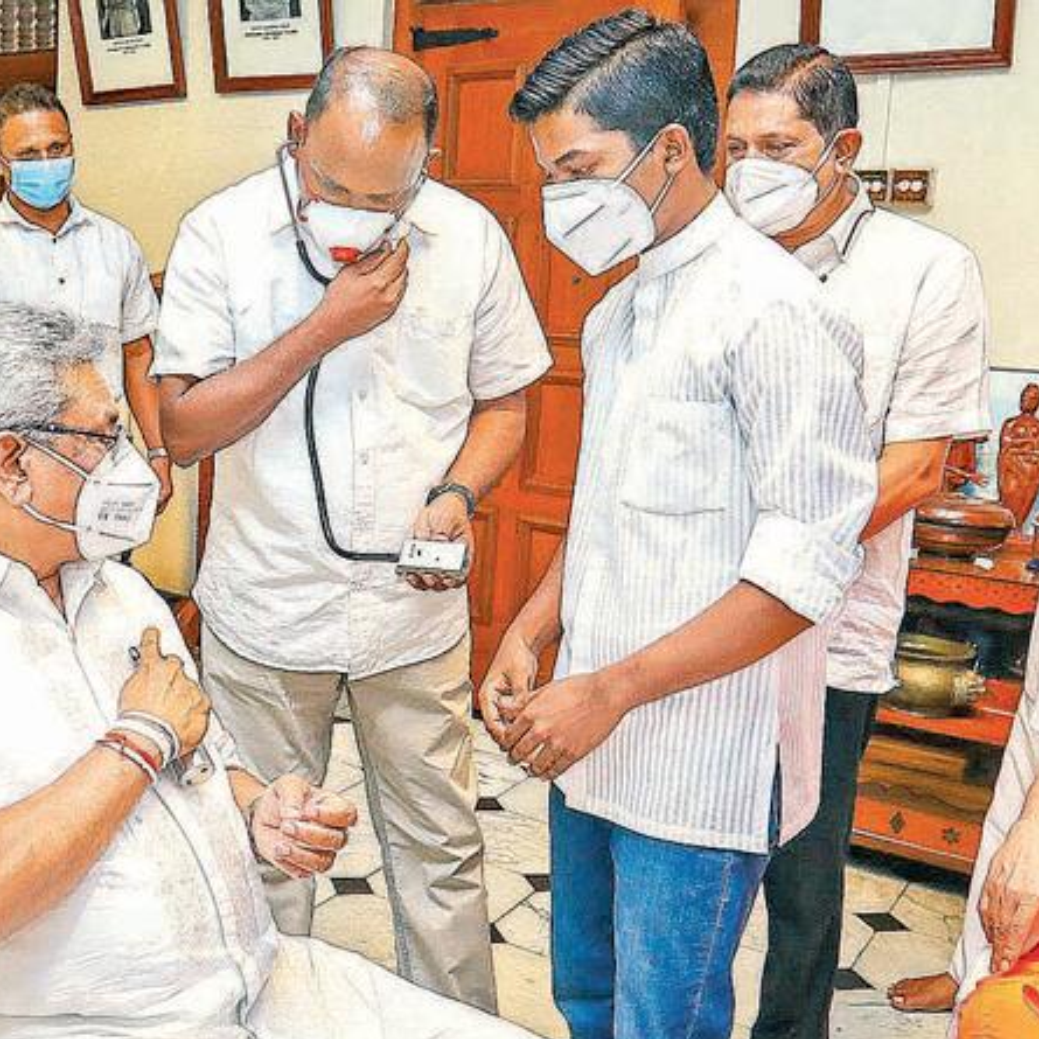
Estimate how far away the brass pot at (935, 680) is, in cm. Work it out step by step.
Edges: (889, 692), (984, 691)
Actual span ≈ 22.4 cm
Apparent span = √((984 - 889)² + (692 - 691)²) = 95 px
Focal length ≈ 1270 px
Distance = focal length · actual span / apparent span = 1270 · 22.4 / 95 = 299.5 cm
